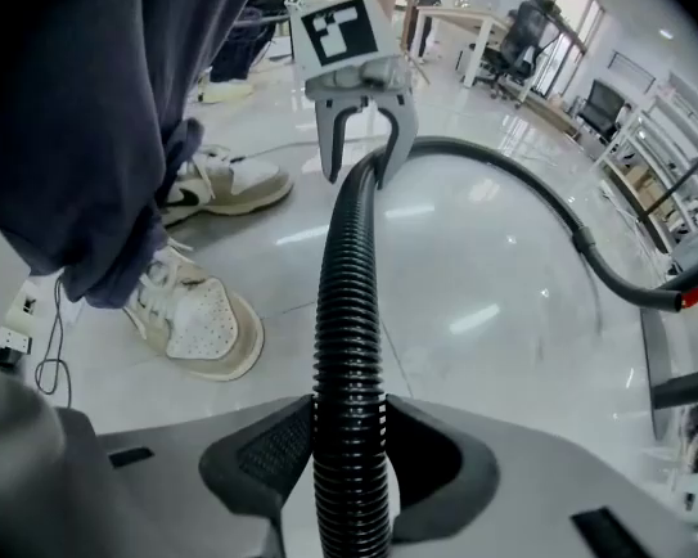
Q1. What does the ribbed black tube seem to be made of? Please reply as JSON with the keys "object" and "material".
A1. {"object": "ribbed black tube", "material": "plastic"}

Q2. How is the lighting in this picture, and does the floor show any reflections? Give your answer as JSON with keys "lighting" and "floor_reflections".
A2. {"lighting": "bright", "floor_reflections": true}

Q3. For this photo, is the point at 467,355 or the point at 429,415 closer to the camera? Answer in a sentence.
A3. The point at 429,415 is nearer.

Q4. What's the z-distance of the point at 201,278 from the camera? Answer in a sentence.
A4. It's roughly 15.8 centimetres from the lens.

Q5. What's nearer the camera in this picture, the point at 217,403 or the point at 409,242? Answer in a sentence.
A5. It looks like the point at 217,403 is nearer.

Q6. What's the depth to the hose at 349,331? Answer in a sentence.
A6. That's 9.4 centimetres.

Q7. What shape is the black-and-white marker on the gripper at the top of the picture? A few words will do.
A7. Roughly square

